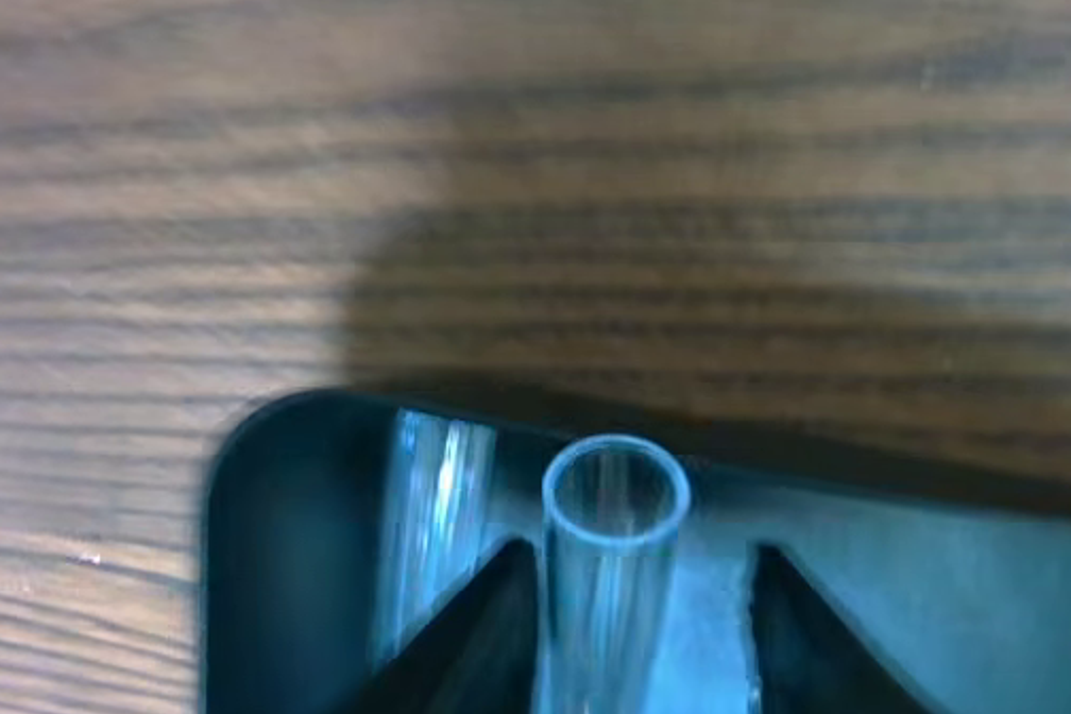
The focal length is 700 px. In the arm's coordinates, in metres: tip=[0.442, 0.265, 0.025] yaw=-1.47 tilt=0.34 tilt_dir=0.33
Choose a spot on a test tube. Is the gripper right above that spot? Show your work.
Test tube: pixel (615, 508)
Going straight down, the gripper lands at: (659, 496)
Error right in the picture: about -0.008 m
Error up in the picture: about -0.002 m
Picture right, in the arm's axes = (cos(yaw), sin(yaw)) = (cos(-1.47), sin(-1.47)) = (0.101, -0.995)
Picture up, in the arm's axes = (-sin(yaw), cos(yaw)) = (0.995, 0.101)
Move = error right * picture right + error up * picture up = -0.008 * (0.101, -0.995) + (-0.002) * (0.995, 0.101) = (-0.003, 0.008) m
New position = tip + move = (0.442, 0.265) + (-0.003, 0.008) = (0.439, 0.273) m
Distance to move = sqrt((-0.003)^2 + 0.008^2) = 0.009 m
Lined up (within 0.02 m)? 0.009 < 0.02, so yes
